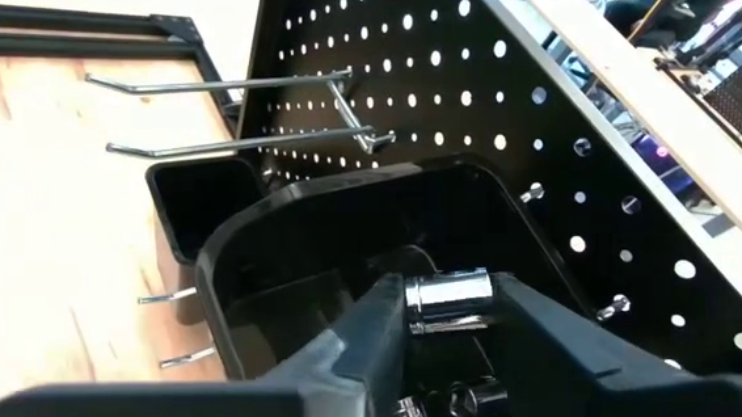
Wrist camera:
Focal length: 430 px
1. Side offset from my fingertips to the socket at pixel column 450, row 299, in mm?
Left: 1 millimetre
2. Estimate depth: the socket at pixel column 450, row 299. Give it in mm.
103 millimetres
